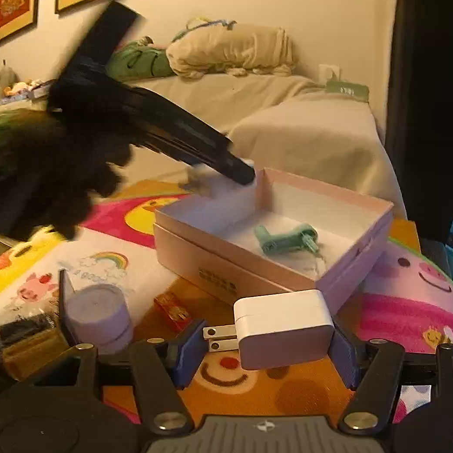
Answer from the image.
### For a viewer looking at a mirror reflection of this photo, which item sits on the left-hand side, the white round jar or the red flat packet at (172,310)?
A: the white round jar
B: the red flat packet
B

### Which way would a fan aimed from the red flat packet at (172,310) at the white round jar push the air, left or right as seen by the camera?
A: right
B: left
B

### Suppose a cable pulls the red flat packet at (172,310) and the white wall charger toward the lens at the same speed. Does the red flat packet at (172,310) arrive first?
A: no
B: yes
A

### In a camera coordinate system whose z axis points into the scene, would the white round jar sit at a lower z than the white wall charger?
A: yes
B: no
B

